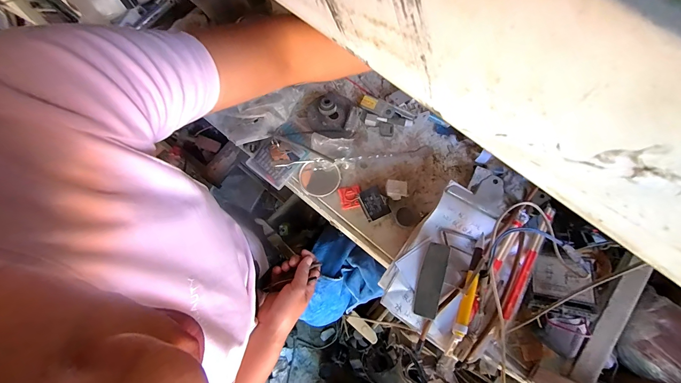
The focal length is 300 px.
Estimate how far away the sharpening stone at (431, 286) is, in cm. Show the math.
Endpoints: (438, 243), (422, 317)
Physical size ≈ 9.2 cm
Apparent size = √((438 - 422)² + (317 - 243)²) = 76 px
Depth = focal length × physical size / apparent size = 300 × 9.2 / 76 = 36.3 cm
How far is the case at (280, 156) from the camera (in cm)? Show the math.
Endpoints: (298, 127), (255, 173)
Physical size ≈ 9.9 cm
Apparent size = √((298 - 255)² + (173 - 127)²) = 63 px
Depth = focal length × physical size / apparent size = 300 × 9.9 / 63 = 47.1 cm
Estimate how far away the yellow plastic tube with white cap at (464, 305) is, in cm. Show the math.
Endpoints: (477, 273), (459, 337)
Physical size ≈ 7.6 cm
Apparent size = √((477 - 459)² + (337 - 273)²) = 66 px
Depth = focal length × physical size / apparent size = 300 × 7.6 / 66 = 34.5 cm
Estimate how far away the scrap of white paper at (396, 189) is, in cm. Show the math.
Endpoints: (385, 189), (407, 189)
Physical size ≈ 3.4 cm
Apparent size = 407 - 385 = 22 px
Depth = focal length × physical size / apparent size = 300 × 3.4 / 22 = 46.4 cm
